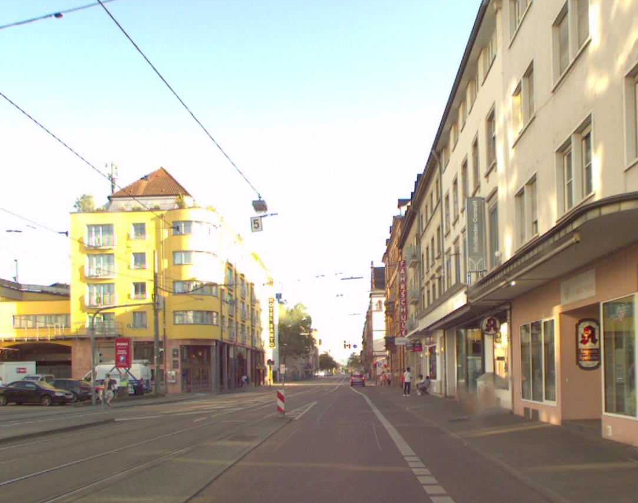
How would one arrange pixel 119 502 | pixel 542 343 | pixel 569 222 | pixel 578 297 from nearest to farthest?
pixel 119 502 → pixel 569 222 → pixel 578 297 → pixel 542 343

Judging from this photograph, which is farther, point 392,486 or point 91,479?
point 91,479

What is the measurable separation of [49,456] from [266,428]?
5595 mm

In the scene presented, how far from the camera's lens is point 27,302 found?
182 feet

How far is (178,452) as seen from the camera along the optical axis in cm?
1134

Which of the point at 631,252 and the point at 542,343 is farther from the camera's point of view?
the point at 542,343

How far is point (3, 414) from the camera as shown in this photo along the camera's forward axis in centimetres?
2559

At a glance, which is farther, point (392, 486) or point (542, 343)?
point (542, 343)

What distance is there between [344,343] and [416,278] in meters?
35.4

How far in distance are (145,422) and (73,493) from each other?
12.7 m

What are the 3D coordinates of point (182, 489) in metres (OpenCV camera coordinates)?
(-1.80, 3.09, 7.16)

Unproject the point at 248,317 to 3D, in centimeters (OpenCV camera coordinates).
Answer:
(-867, 846, 7147)

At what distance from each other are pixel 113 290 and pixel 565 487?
5208 cm

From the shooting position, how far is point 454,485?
7124 mm

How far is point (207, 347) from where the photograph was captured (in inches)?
2470

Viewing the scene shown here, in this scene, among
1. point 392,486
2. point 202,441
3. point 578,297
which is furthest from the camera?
point 202,441

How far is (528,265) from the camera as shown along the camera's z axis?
11469 millimetres

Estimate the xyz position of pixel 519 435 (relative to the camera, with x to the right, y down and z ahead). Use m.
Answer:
(4.46, 3.99, 11.96)

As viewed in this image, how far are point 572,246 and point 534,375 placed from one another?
24.6ft

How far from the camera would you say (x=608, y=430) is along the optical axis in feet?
34.3

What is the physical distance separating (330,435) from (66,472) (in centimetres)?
611

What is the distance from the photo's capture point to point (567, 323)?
13.4m

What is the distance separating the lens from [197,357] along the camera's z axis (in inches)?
2333
